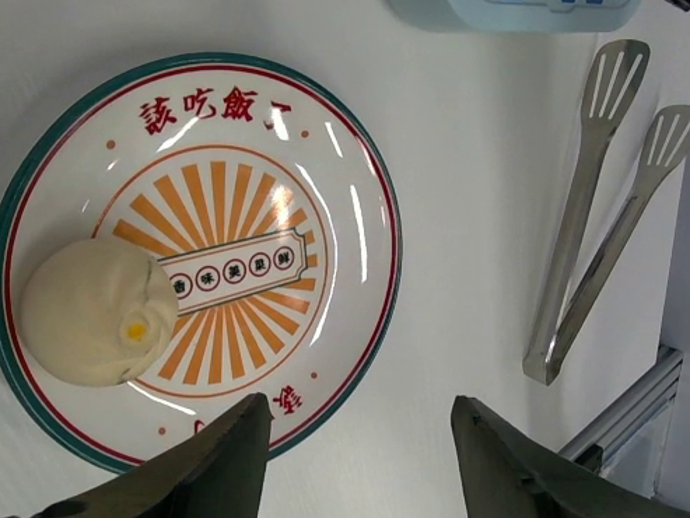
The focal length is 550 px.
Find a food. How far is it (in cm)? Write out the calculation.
Location: (100, 305)
Opposite edges: (42, 364), (154, 260)
Span in the image = √((154 - 42)² + (364 - 260)²) = 153 px
Physical span ≈ 5.7 cm
Distance = focal length · physical span / span in the image = 550 · 5.7 / 153 = 20.5 cm
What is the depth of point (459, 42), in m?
0.317
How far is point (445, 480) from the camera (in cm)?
46.7
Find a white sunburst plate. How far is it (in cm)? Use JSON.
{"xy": [224, 164], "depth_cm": 24.8}
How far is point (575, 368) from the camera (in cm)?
55.6
